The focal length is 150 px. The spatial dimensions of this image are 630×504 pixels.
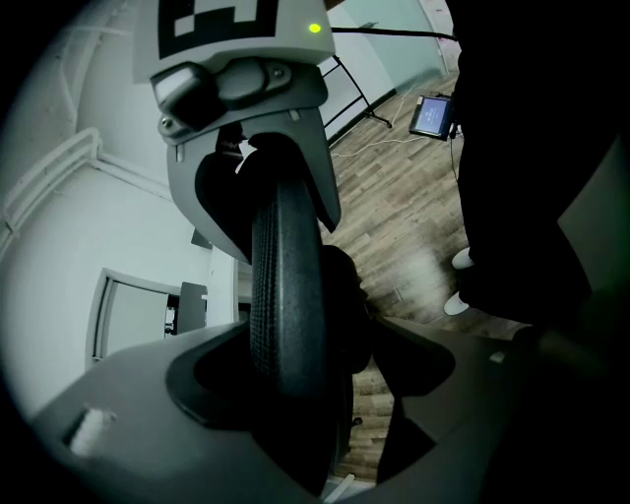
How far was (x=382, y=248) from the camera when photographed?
1.060 metres

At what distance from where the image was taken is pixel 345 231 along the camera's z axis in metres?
1.330

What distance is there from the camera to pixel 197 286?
115.3cm

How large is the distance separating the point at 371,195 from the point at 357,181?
0.256 metres

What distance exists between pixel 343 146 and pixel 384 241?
144.4 centimetres

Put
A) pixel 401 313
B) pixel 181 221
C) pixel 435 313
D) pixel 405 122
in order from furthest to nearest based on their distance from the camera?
pixel 181 221 > pixel 405 122 > pixel 401 313 > pixel 435 313

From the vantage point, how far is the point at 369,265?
1092mm

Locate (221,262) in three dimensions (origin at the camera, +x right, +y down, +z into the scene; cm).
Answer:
(-77.7, 11.2, 112.3)

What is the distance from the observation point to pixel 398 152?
115.6 centimetres

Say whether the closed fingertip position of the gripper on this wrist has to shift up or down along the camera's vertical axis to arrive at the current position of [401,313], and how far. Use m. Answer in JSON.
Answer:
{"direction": "down", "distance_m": 0.371}

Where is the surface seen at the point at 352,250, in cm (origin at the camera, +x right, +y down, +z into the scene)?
(32.0, 1.3, 122.5)

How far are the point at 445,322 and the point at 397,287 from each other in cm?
38.0

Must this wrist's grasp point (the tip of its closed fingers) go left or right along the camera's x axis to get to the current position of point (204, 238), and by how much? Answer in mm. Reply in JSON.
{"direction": "left", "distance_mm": 1243}

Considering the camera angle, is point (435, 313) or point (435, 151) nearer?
point (435, 313)

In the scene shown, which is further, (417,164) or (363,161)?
(363,161)

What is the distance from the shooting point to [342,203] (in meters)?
1.449

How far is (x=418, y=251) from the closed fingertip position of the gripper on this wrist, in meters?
1.037

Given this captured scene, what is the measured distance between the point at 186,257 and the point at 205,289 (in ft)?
1.423

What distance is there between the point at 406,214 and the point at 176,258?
212.1cm

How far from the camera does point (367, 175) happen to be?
4.356 feet

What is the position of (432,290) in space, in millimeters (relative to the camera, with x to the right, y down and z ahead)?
(731, 261, 763)

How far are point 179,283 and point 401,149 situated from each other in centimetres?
245.2

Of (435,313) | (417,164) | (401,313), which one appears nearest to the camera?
(435,313)

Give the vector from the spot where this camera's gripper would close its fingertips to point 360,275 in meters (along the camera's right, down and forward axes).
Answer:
(0.350, 0.151, 1.008)

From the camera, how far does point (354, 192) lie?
1379 millimetres

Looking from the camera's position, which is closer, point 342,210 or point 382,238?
point 382,238

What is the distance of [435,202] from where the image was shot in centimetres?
86.8
